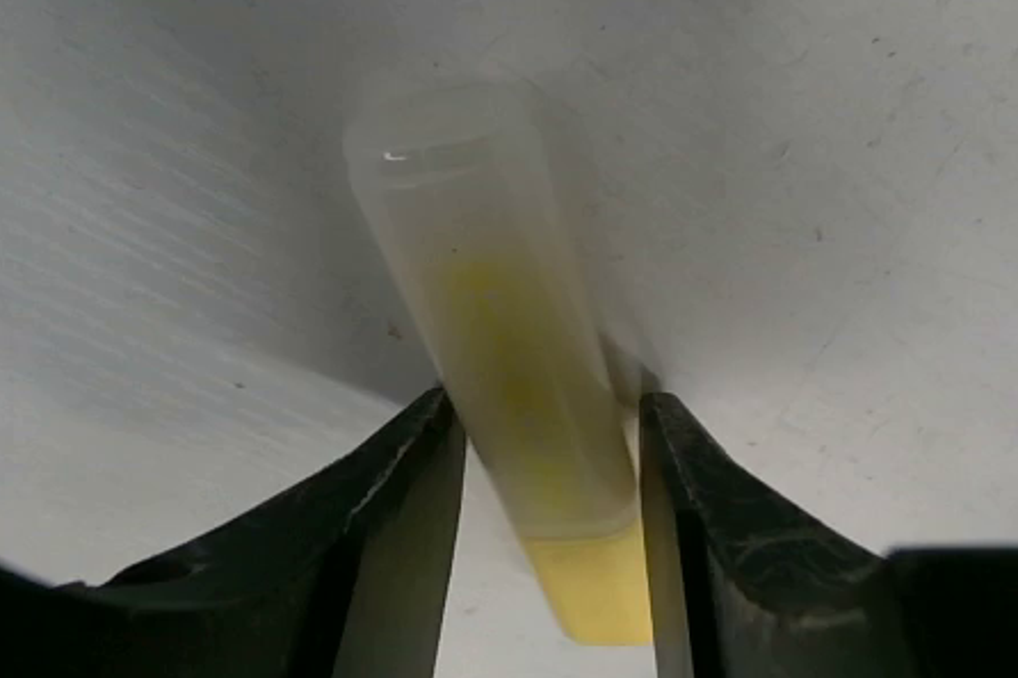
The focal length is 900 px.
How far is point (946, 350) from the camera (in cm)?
14.6
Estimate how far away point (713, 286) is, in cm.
13.4
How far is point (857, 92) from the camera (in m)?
0.112
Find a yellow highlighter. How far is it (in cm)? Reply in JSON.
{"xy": [448, 167], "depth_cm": 11.4}
